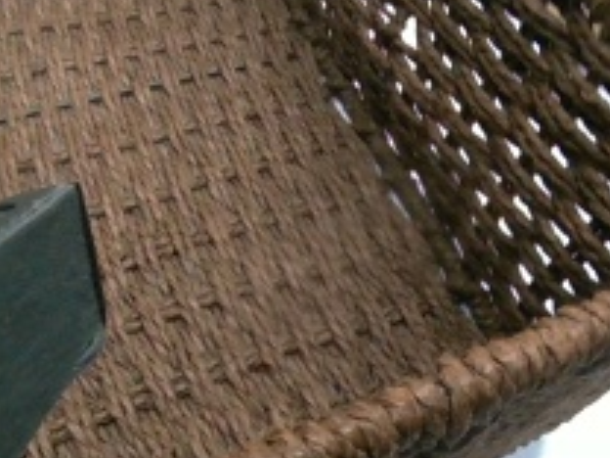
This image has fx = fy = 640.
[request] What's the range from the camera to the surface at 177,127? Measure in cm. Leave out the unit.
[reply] 25.6
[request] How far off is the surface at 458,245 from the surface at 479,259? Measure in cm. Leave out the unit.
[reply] 1.5
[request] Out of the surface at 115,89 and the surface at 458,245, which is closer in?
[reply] surface at 458,245
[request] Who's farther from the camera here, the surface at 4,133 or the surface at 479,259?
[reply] surface at 4,133
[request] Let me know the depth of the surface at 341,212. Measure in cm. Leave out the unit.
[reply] 23.9
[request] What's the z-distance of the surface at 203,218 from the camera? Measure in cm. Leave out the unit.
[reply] 23.2
